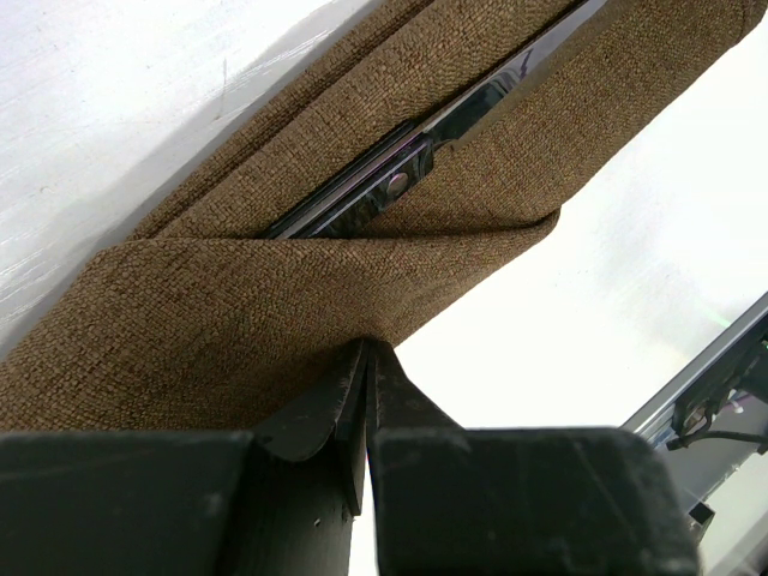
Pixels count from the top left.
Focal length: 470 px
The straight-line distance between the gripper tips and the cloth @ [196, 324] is 6 cm.
